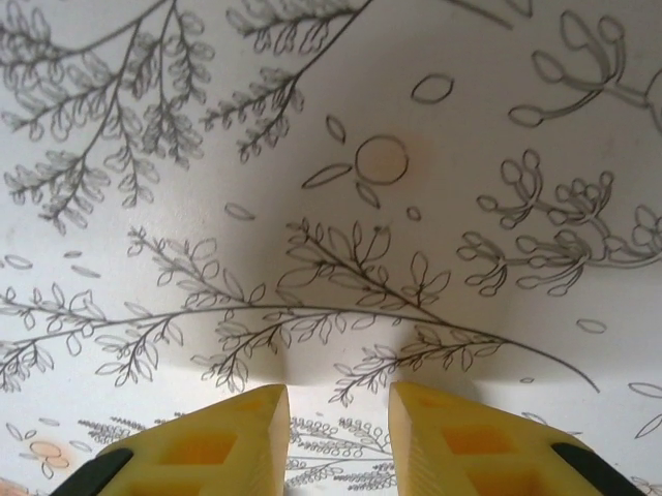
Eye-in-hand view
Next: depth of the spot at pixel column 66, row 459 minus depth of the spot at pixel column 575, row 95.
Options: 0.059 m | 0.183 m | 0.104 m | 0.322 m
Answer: 0.059 m
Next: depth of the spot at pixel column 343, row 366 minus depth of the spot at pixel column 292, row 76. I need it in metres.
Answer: 0.032 m
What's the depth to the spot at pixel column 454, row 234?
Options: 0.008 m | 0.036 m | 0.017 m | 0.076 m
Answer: 0.076 m
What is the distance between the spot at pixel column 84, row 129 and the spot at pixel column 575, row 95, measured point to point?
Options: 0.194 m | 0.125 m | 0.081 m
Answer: 0.081 m
